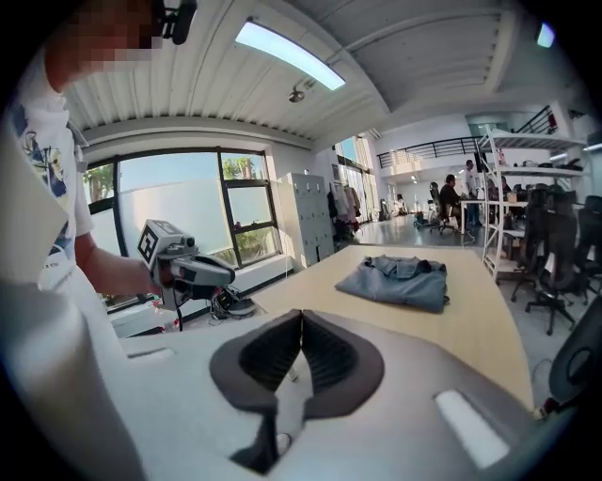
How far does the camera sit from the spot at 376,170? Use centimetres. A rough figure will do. 611 centimetres or so.
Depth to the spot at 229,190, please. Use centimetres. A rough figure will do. Estimated at 225 centimetres.
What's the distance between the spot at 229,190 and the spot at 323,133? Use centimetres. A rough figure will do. Close to 241 centimetres.
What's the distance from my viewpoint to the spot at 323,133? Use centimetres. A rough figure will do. The camera is 280 centimetres from the spot at 323,133.
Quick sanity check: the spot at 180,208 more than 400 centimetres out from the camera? No
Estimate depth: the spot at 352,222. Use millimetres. I'd estimate 3779 millimetres.
